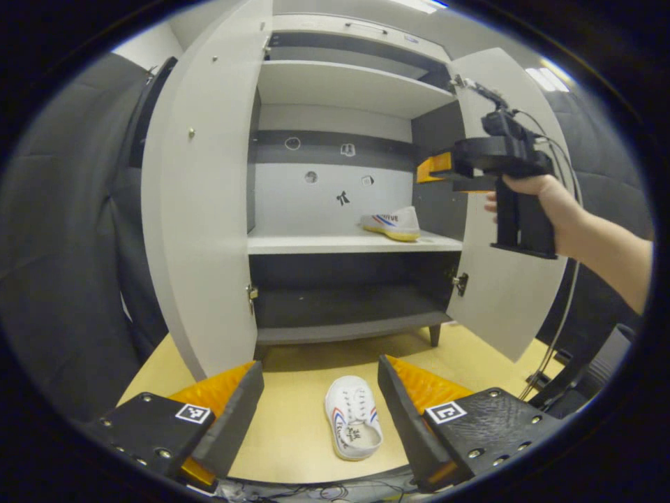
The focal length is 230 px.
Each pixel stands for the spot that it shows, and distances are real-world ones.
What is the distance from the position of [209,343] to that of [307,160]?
1.733 ft

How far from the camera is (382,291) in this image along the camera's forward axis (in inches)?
24.48

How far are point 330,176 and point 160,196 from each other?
0.514 m

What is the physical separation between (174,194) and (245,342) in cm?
29.2

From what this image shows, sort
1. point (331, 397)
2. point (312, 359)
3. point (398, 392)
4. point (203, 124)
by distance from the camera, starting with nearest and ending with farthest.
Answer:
point (398, 392) → point (203, 124) → point (331, 397) → point (312, 359)

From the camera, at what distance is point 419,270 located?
2.039 ft

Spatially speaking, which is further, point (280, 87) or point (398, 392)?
point (280, 87)

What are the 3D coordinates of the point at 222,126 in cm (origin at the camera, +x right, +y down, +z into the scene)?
(-11.8, -15.4, 18.2)

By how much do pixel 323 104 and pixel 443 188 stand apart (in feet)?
1.392

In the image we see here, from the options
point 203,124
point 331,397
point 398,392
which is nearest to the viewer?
point 398,392

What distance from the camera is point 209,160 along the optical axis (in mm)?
169

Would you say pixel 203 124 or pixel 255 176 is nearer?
pixel 203 124

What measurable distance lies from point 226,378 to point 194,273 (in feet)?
0.337

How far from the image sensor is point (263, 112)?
0.482 m

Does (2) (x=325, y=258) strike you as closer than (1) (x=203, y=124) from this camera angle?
No

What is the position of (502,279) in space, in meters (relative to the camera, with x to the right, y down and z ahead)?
(0.329, 0.061, 0.344)

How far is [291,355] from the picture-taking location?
48.7 centimetres

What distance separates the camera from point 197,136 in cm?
13.2

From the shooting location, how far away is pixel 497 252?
14.03 inches

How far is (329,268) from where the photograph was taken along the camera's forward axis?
644 millimetres

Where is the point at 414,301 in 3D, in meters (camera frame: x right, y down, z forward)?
(0.218, 0.152, 0.563)

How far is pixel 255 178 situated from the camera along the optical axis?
52.4 cm

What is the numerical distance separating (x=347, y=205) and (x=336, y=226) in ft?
0.250
